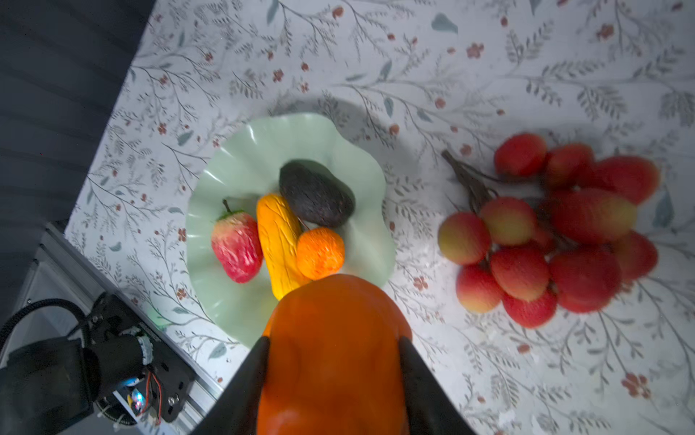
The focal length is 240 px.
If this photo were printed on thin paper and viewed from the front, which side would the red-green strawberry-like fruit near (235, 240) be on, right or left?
left
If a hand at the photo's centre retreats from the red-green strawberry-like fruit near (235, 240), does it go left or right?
right
